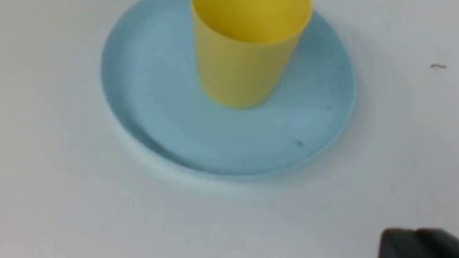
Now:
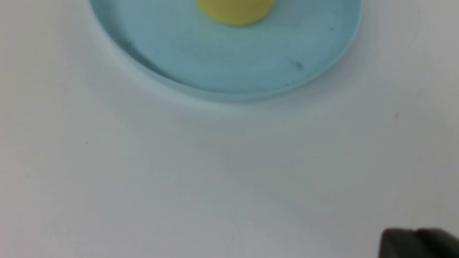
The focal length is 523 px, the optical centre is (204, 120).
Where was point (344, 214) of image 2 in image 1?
out of view
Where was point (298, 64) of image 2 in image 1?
[299, 143]
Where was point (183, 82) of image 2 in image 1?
[192, 164]
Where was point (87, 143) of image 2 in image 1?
[104, 228]
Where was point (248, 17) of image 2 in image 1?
[250, 102]
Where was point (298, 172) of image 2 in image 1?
[303, 249]
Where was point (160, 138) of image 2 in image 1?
[172, 220]
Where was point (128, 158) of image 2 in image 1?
[143, 241]
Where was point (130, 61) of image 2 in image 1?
[143, 147]
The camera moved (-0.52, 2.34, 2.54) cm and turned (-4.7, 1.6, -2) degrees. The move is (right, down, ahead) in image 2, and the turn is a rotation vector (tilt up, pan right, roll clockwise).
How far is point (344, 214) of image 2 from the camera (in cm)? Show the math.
Match in image 1: out of view, so can't triangulate
Depth ≈ 29.1 cm
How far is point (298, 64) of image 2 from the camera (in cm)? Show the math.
Match in image 1: (299, 143)
Lens distortion: small
With the camera's turn undone = (299, 143) rotated by (4.7, -1.6, 2) degrees = (284, 103)
Disparity in y = 103 − 64 = 39 px
Pixels from centre = 103 − 120 = -17 px
Depth = (focal length × move down − pixels from centre × move ahead) / disparity = (523 × 2.34 − (-17) × 2.54) / 39 = (1223.82 − (-43.18)) / 39 = 1267 / 39 = 32.5 cm
